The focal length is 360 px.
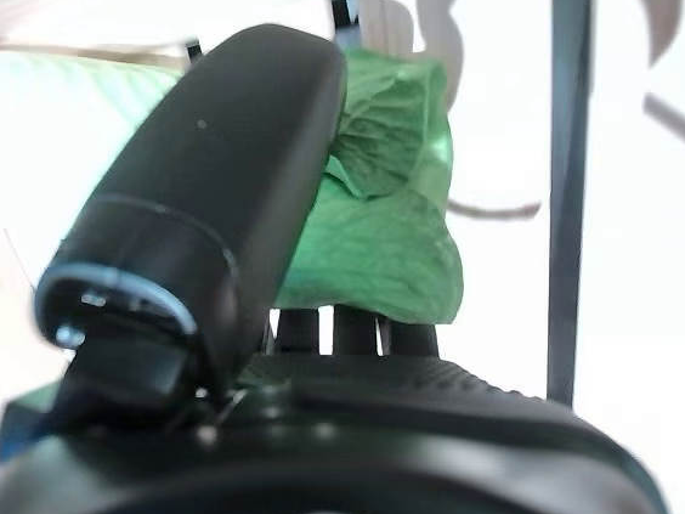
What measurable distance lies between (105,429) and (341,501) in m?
0.032

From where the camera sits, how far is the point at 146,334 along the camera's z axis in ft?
0.154

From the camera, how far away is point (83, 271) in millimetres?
44

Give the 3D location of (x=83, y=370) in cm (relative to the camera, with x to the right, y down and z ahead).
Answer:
(-3.2, 1.4, 4.4)

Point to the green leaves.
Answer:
[388, 201]

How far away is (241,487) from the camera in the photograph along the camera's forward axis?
0.138 feet

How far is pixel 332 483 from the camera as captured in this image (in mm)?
44

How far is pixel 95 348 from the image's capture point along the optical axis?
0.045m

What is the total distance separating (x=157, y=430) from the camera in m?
0.048

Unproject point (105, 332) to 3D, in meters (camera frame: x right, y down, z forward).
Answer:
(-0.031, 0.010, 0.047)

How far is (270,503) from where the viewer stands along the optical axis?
0.137 feet

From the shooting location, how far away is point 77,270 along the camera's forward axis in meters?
0.044
